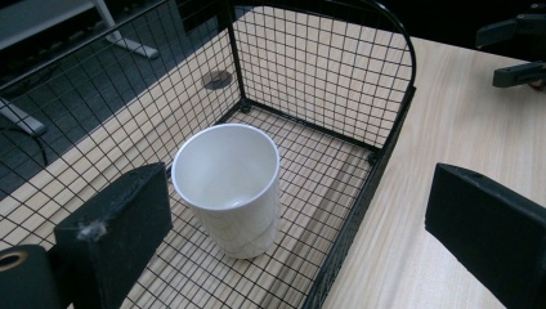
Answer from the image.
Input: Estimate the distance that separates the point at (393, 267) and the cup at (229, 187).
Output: About 6.4 inches.
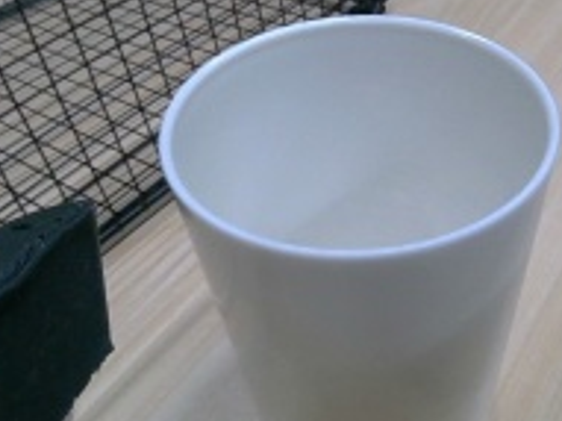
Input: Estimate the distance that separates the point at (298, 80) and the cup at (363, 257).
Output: About 2.7 inches.
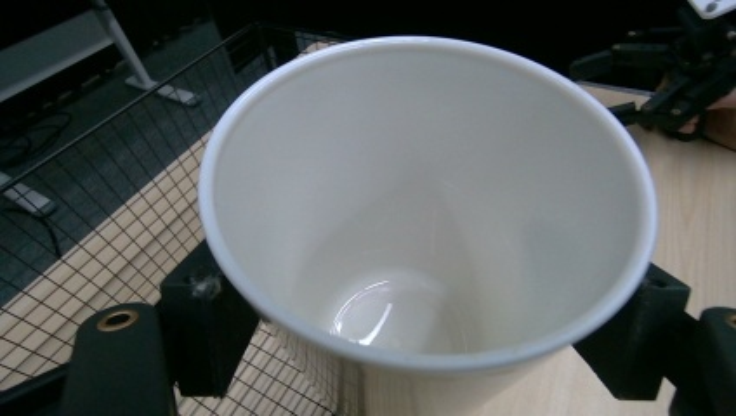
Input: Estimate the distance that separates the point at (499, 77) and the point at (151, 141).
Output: About 72.6 inches.
